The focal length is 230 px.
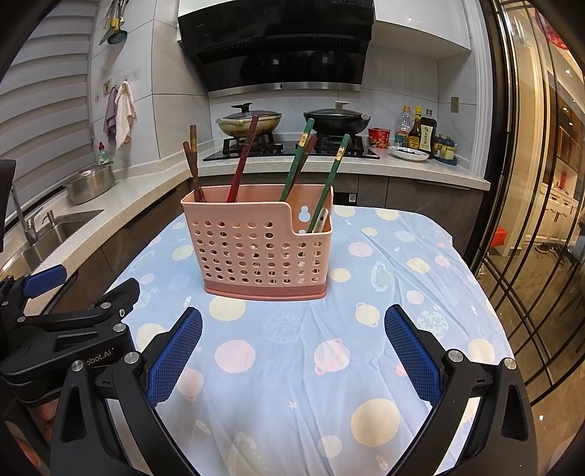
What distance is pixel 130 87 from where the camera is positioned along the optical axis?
1.992 ft

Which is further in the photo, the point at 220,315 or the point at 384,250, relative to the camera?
the point at 384,250

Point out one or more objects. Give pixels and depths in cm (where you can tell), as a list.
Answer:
- pale spoon handle [321,219]: 30.5 cm
- glass door [541,183]

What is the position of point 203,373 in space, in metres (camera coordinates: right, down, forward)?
(-0.103, 0.145, 0.215)

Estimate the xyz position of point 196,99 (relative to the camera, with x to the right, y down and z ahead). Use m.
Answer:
(-0.553, -0.836, 1.005)

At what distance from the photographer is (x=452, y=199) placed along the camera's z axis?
79.9 cm

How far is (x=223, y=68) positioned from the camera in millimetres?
925

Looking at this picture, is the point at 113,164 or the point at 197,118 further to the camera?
the point at 197,118

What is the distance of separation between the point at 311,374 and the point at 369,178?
2.473 ft

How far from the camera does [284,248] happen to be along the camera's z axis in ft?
0.895

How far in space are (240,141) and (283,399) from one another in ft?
3.718

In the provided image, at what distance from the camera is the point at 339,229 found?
47.8cm

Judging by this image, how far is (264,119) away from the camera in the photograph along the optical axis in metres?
0.916

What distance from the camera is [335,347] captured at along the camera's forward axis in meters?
0.248

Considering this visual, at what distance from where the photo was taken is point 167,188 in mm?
697

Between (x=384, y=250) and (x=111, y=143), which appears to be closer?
(x=384, y=250)

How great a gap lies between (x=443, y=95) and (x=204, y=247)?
153.0 centimetres

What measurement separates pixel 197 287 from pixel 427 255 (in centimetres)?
42.6
